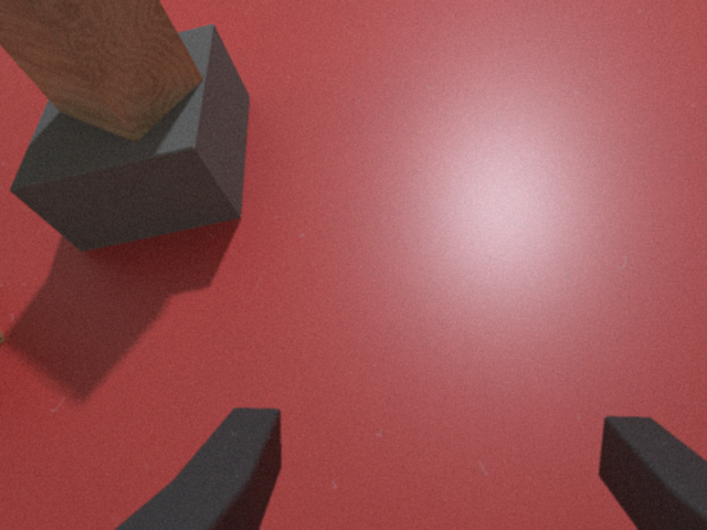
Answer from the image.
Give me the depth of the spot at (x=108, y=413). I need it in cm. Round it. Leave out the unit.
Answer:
21
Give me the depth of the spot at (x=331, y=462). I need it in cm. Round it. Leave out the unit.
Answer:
17
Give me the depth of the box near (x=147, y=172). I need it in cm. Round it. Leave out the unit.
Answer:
22
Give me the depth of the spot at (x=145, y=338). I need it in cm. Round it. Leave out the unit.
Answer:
22
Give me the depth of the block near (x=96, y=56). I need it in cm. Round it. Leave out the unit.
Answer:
20
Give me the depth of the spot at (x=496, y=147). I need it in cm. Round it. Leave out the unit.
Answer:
23
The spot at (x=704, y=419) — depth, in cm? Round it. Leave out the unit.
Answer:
15
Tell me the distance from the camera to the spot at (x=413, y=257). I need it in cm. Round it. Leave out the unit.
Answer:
21
